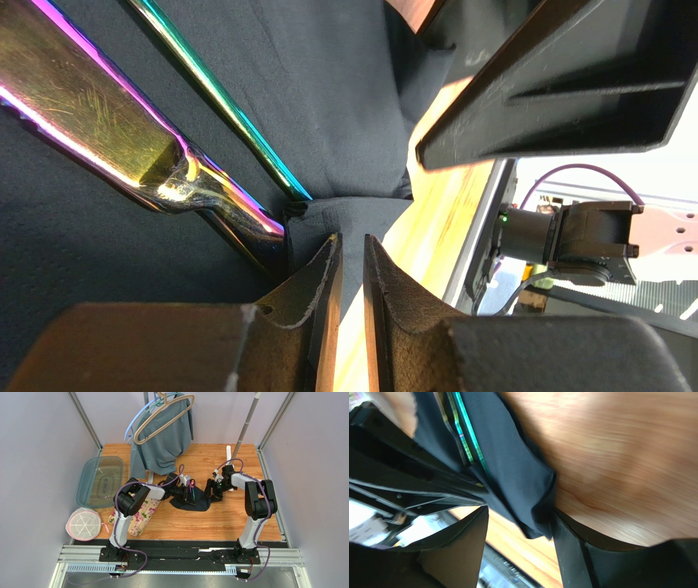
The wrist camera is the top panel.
To line up with the utensils located at (107, 123), the gripper must shift left.
